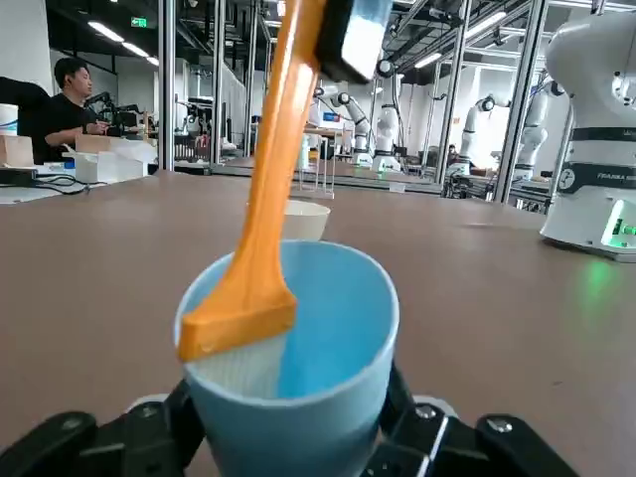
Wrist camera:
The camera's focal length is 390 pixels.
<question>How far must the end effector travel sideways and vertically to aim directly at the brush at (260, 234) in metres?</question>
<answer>0.006 m left and 0.060 m up, then it's aligned.</answer>
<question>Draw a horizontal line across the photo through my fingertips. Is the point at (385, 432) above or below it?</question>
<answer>The point at (385, 432) appears below the fingertips in the photo.</answer>
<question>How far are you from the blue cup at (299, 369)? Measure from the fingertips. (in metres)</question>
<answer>Around 0.002 m, I'd say.</answer>
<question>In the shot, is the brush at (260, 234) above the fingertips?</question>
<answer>Yes.</answer>
